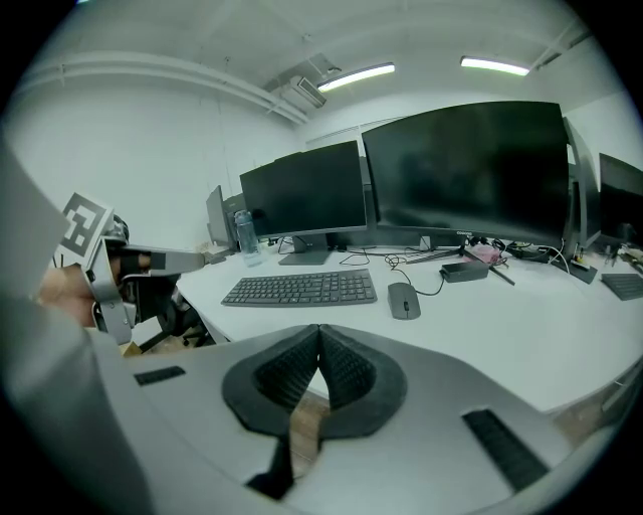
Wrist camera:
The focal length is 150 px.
Query: Which sits in front relative to the camera, point (383,120) or point (372,299)? Tell me briefly.
Result: Point (372,299).
Query: Which sits in front relative to the camera, point (346,146) or point (229,203)? Tell me briefly.
Result: Point (346,146).
Query: Which sits in front relative to the camera, point (265,129) or point (441,148)? Tell me briefly.
Result: Point (441,148).
Query: What's the z-distance of point (318,140) from the camera? Tell me briefly.
Result: The depth is 2.71 m.
Query: What is the direct line distance between point (346,146) and point (318,140)? Tell me briefly.
Result: It comes to 2.97 m.
Query: Tell me how far it is between point (229,203) and point (383,120). Tell me briefly.
Result: Around 2.83 m.
